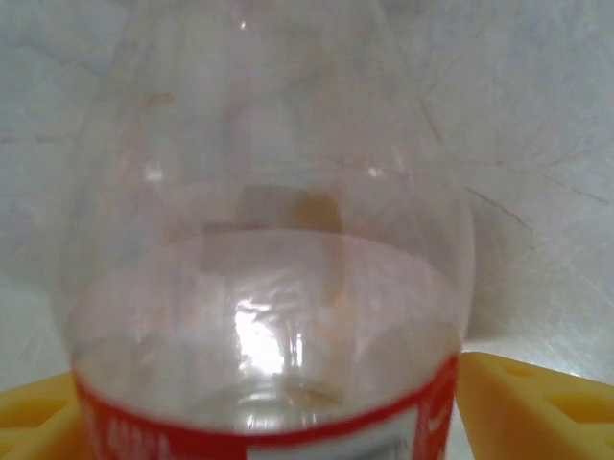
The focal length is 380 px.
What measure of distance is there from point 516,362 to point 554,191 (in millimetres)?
40

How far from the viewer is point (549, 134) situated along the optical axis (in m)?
0.082

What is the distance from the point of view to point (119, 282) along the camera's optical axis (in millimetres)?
99

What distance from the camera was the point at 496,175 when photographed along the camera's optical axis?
0.085 meters

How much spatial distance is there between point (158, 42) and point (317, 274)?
6.4cm

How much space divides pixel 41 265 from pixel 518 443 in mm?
122

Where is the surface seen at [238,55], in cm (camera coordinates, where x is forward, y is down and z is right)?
(8.3, -3.9, -1.4)

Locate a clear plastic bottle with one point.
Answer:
[269, 287]

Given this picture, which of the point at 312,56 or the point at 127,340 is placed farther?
the point at 127,340

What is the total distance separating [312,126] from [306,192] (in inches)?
0.61

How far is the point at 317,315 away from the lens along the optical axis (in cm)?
9.4

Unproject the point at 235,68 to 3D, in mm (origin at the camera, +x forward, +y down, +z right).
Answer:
(84, -36, -15)

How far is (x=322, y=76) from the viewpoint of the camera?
8.2 centimetres

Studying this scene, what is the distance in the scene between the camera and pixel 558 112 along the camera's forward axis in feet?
0.263

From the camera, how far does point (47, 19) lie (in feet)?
0.276

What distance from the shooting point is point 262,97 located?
0.279 feet
